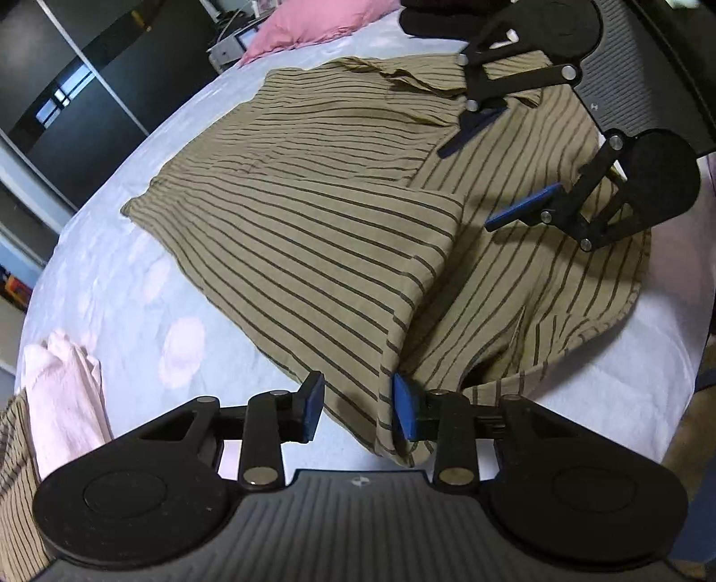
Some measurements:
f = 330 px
Which has the larger depth value, the pink pillow near (x=322, y=22) or the pale blue bedsheet near (x=134, y=291)?

The pink pillow.

In terms of distance to the camera, which is greater: point (x=252, y=472) or point (x=491, y=340)?

Point (x=491, y=340).

How far away does point (x=611, y=125) sit from the point where this was shot? Round it.

Close to 11 centimeters.

How far is the pale blue bedsheet near (x=134, y=291) away from point (x=383, y=436)? Round it.

The distance is about 41 centimeters.

Find the depth of point (x=383, y=436). Round it.

Roughly 14 centimeters from the viewpoint.

depth of point (x=361, y=368)
Round it.

Its depth is about 17 centimeters.

what is distance between point (x=549, y=343) and the pink pillow near (x=322, y=22)
Round it.

They're about 101 centimeters apart.

